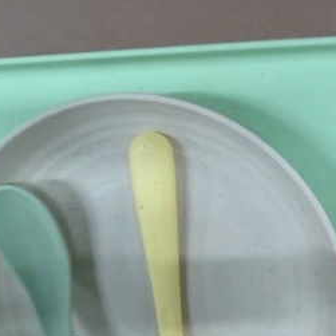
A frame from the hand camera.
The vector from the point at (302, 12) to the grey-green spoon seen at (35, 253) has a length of 171 mm.
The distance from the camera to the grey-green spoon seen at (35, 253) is 266 mm.
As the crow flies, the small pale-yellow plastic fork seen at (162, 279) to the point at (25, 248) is 68 mm.
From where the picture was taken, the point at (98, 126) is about 255 mm away.
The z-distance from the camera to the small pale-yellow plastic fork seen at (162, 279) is 256 mm.
